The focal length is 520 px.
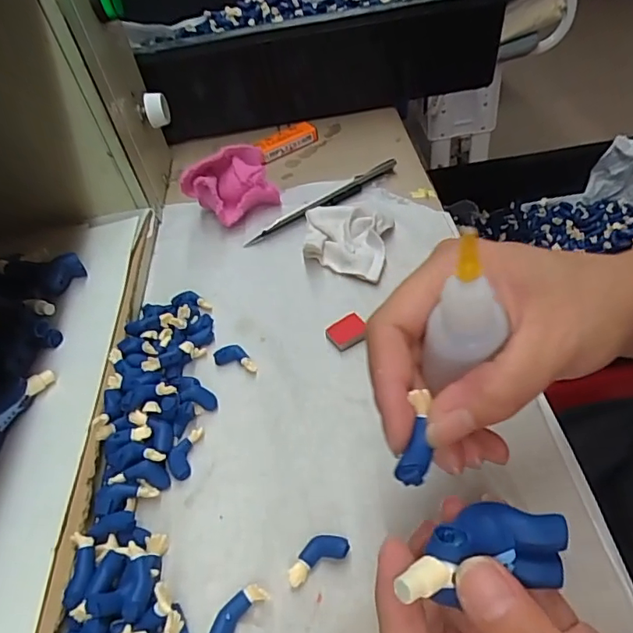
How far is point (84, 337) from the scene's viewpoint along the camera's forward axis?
315 mm

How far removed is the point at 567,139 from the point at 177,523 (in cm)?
259.4

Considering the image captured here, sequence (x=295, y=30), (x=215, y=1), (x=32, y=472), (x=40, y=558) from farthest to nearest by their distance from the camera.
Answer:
1. (x=215, y=1)
2. (x=295, y=30)
3. (x=32, y=472)
4. (x=40, y=558)

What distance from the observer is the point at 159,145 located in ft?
1.498

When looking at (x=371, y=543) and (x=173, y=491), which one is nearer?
(x=371, y=543)

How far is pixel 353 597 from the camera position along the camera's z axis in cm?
21.3

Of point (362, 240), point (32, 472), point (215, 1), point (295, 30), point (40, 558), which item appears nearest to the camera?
point (40, 558)

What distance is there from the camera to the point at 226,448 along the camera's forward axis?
0.886 feet

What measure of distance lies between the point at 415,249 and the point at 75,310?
0.229 meters

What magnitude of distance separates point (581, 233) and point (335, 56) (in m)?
0.416

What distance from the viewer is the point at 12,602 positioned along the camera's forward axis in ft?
0.704

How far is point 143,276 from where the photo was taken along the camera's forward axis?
36.0 centimetres

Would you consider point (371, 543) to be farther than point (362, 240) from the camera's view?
No

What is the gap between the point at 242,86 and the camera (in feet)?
1.549

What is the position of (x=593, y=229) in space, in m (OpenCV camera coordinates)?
(0.363, -0.114, 0.677)

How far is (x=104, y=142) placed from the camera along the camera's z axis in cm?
36.1

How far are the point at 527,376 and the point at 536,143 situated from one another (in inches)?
100.84

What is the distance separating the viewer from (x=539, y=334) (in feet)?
0.533

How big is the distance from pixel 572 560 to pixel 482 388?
113 mm

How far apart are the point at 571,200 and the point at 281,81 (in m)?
0.452

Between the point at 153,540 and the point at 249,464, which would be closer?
the point at 153,540

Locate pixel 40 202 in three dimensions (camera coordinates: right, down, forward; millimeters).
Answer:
(-211, -88, 396)

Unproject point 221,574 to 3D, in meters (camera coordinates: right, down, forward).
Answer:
(-0.042, 0.114, 0.227)
